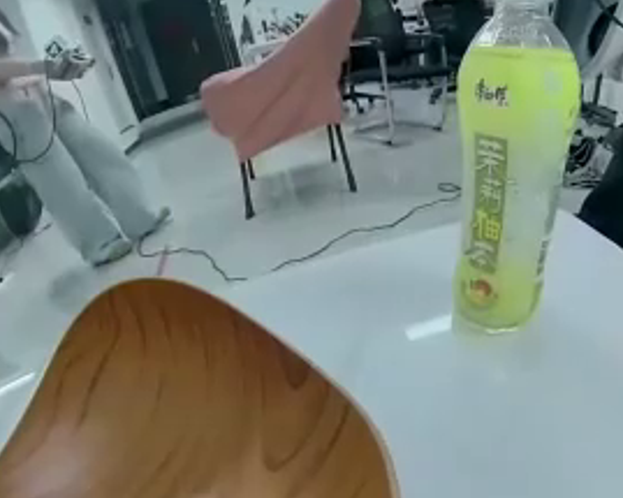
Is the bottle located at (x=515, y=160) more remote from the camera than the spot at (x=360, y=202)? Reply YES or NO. NO.
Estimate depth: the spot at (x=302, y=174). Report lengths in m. That's 2.050 meters.
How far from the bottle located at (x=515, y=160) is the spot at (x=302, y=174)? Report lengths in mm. approx 1926 millimeters
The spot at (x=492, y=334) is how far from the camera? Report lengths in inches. Looks like 8.8 inches.
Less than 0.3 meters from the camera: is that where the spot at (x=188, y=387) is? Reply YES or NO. YES.
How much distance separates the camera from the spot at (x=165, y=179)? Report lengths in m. That's 2.824 meters.
